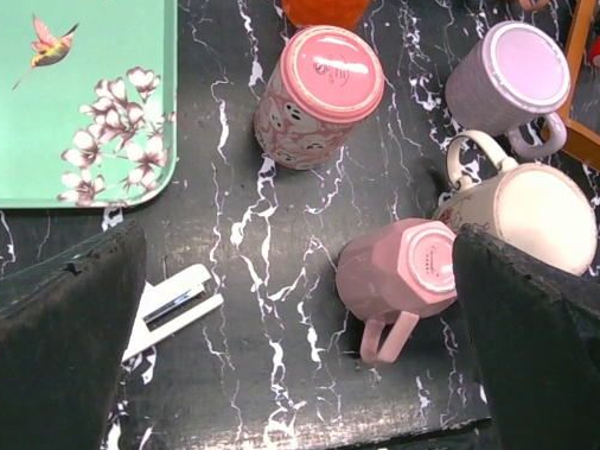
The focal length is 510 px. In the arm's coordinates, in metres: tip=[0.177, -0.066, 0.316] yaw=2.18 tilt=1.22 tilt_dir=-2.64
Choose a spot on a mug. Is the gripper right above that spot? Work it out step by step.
Mug: pixel (530, 207)
Spot straight below the gripper: (201, 306)
Error right in the picture ≈ 0.251 m
Error up in the picture ≈ 0.078 m
Picture right, in the arm's axes = (cos(yaw), sin(yaw)) = (cos(2.18), sin(2.18)) = (-0.572, 0.820)
Picture up, in the arm's axes = (-sin(yaw), cos(yaw)) = (-0.820, -0.572)
Move = error right * picture right + error up * picture up = 0.251 * (-0.572, 0.820) + 0.078 * (-0.820, -0.572) = (-0.208, 0.161) m
Target = tip + move = (0.177, -0.066) + (-0.208, 0.161) = (-0.031, 0.095) m
Length of the move = sqrt((-0.208)^2 + 0.161^2) = 0.263 m
Lined up (within 0.02 m)? 0.263 >= 0.02, so no
